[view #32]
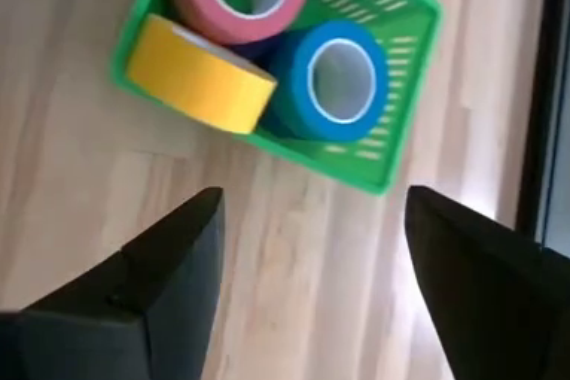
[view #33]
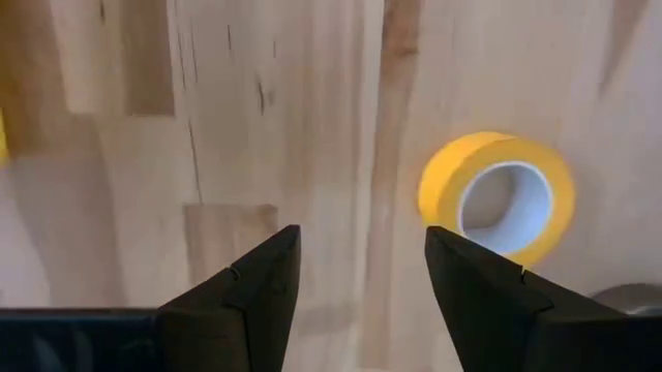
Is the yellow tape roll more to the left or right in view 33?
right
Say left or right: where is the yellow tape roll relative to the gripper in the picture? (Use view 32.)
left
